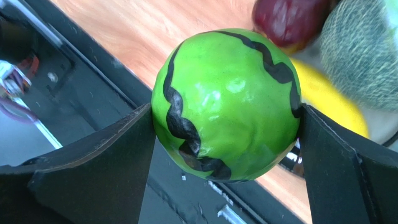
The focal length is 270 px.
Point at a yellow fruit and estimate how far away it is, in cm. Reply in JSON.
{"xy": [329, 102], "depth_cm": 26.9}
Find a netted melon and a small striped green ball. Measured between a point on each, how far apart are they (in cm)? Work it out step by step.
Netted melon: pixel (360, 49), depth ≈ 20.4 cm
Small striped green ball: pixel (228, 104), depth ≈ 11.1 cm
Gap in the image plane ≈ 10.7 cm
Depth gap = 20.4 - 11.1 = 9.3 cm
Total distance = √(gap in the image plane² + depth gap²) = √(10.7² + 9.3²) = 14.2 cm
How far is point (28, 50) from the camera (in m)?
0.426
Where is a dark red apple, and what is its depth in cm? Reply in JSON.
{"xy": [291, 7], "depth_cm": 24.9}
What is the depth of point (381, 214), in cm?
6.7
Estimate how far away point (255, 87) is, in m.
0.115
